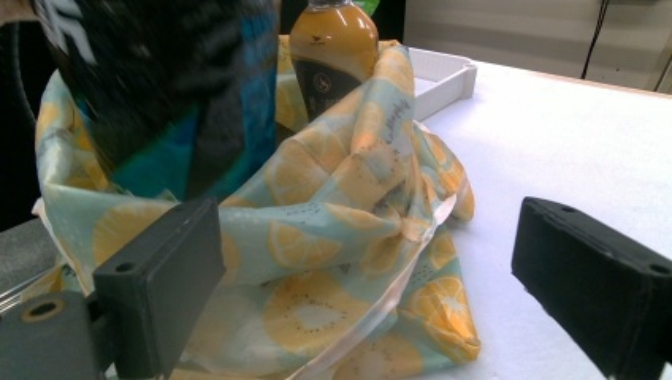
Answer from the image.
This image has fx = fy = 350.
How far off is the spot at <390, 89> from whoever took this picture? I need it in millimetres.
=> 186 millimetres
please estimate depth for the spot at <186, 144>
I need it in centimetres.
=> 14.1 centimetres
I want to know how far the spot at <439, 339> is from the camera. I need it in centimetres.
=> 15.4 centimetres
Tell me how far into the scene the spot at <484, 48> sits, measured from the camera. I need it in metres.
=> 1.441 metres
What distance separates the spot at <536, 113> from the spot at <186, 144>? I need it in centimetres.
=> 36.3 centimetres
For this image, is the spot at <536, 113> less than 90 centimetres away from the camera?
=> yep
